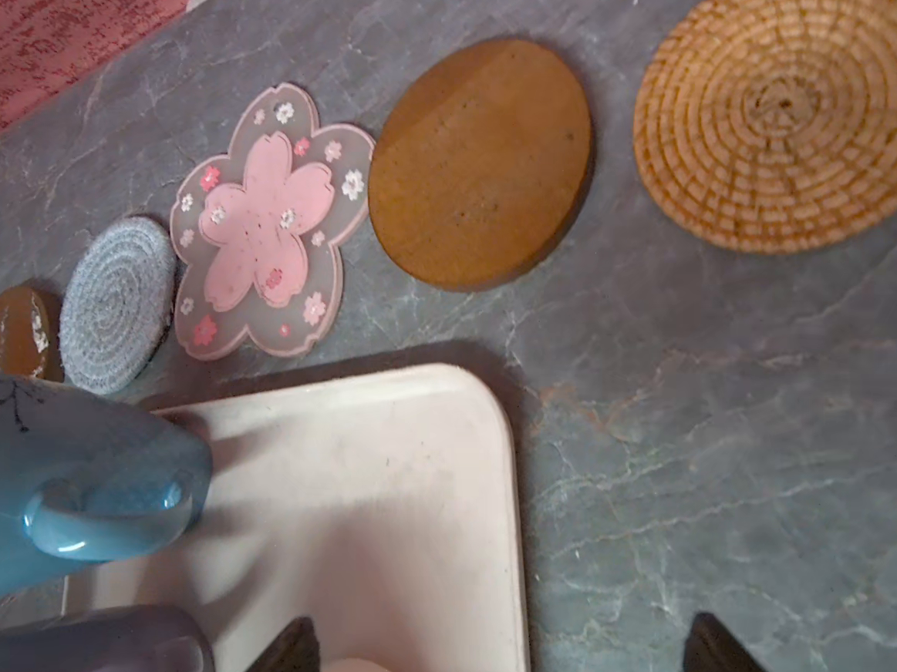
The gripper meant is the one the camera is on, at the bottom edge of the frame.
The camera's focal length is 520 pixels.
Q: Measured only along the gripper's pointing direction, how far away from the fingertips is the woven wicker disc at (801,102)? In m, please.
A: 0.144 meters
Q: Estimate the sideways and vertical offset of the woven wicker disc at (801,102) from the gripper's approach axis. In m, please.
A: 0.109 meters to the right, 0.081 meters up
